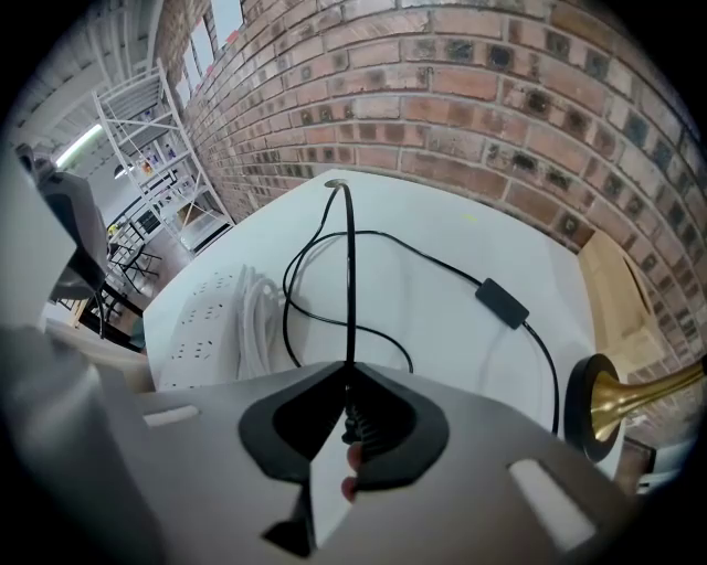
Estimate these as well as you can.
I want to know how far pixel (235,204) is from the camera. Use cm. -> Pixel (235,204) sits about 119.7 centimeters away.
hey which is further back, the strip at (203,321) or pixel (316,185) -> pixel (316,185)
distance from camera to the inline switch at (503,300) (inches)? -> I'd estimate 5.4 inches.
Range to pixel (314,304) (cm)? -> 18.2 centimeters, roughly.
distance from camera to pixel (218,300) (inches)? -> Pixel (218,300) sits about 6.2 inches away.
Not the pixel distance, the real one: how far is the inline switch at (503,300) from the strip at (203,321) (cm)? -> Approximately 31.5 centimeters.
